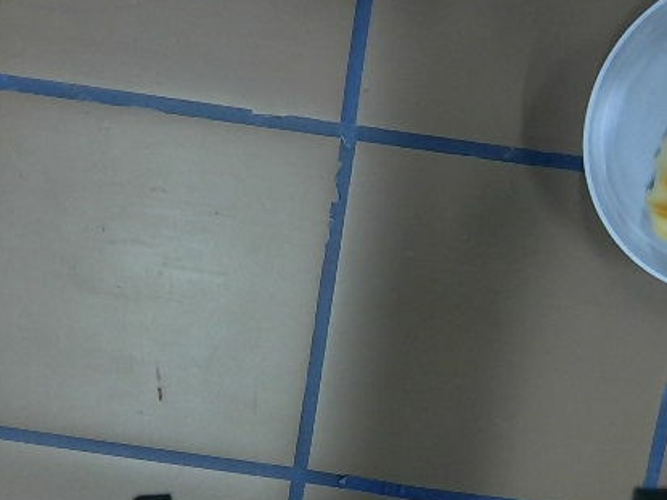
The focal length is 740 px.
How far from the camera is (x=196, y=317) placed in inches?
19.91

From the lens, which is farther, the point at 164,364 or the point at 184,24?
the point at 164,364

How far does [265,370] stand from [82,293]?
0.134 m

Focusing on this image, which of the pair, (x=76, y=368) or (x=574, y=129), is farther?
(x=76, y=368)

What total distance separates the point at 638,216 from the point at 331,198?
7.79 inches

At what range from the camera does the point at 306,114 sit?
479 mm

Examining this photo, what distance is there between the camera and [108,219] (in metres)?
0.496

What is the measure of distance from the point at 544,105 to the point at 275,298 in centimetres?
21.6

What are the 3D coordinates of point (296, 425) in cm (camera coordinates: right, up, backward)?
(-2.6, -12.1, -51.7)

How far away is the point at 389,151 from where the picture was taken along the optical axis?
0.481m

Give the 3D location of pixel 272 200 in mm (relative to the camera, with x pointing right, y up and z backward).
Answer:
(-40, 33, -490)

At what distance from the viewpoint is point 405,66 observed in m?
0.471

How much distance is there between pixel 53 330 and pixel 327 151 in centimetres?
22.3

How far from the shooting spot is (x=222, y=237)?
0.495 metres

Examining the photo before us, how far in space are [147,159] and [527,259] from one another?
0.259 m

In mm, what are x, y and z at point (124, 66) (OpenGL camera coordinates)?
(-134, 118, -478)

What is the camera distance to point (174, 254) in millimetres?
499

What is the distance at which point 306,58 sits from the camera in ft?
1.551

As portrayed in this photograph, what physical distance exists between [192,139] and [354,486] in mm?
263

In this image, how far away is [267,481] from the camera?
20.66 inches
